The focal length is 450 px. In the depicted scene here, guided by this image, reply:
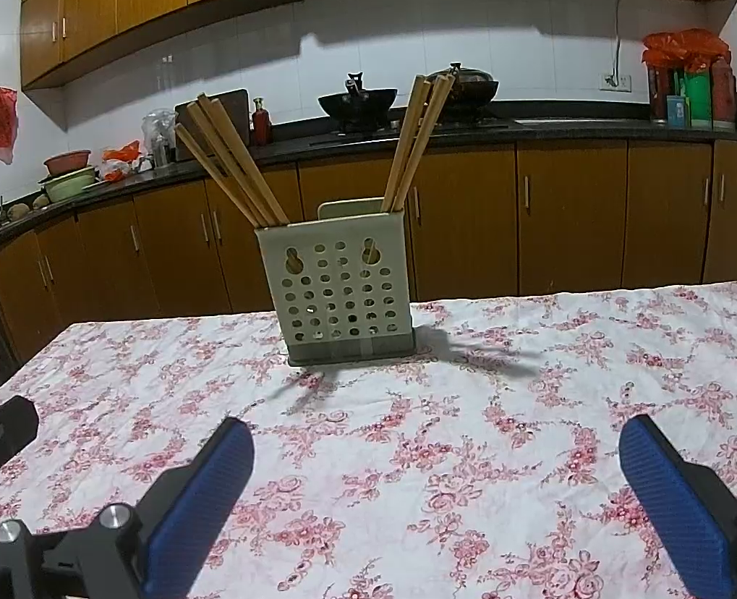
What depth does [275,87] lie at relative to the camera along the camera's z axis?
1948 millimetres

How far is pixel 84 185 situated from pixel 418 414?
2443 mm

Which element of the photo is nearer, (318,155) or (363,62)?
(318,155)

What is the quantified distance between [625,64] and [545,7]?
0.471 m

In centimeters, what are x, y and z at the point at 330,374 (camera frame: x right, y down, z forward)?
(-3.7, 7.2, 42.7)

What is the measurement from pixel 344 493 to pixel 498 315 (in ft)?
0.936

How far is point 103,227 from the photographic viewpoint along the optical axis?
5.687 feet

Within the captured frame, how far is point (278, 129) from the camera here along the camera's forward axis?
2.021m

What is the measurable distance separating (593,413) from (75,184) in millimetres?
2550

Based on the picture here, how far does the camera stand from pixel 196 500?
0.087 metres

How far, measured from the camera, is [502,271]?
1.582 meters

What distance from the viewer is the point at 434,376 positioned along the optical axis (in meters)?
0.397

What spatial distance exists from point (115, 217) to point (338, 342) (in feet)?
5.644

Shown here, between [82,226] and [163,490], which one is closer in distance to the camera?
[163,490]

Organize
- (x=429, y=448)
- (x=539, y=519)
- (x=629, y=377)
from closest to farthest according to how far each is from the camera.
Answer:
1. (x=539, y=519)
2. (x=429, y=448)
3. (x=629, y=377)

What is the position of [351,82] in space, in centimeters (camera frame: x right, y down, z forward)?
(-8.2, -78.6, 149.1)

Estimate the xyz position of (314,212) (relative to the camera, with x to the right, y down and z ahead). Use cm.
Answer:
(-19.7, -31.2, 158.1)

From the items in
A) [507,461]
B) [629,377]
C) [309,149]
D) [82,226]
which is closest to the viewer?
[507,461]

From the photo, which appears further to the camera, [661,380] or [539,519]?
[661,380]

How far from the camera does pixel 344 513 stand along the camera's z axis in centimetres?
26.5

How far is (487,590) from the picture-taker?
19.6 centimetres

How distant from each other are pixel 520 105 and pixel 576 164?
0.607 metres

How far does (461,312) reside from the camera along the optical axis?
1.665ft
